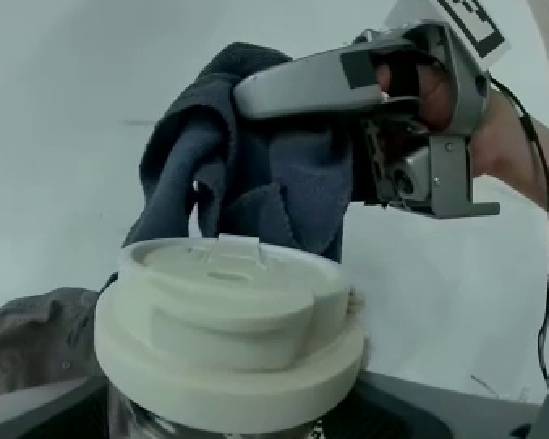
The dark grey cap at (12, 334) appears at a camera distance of 11.5 cm.
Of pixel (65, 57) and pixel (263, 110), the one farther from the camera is pixel (65, 57).
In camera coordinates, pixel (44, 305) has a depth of 14.7 cm.
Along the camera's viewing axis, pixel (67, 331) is 15.0 cm out.
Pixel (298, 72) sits 12.8 cm from the camera.
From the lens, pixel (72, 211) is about 29.3 cm away.
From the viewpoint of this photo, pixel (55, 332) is 14.4 cm away.
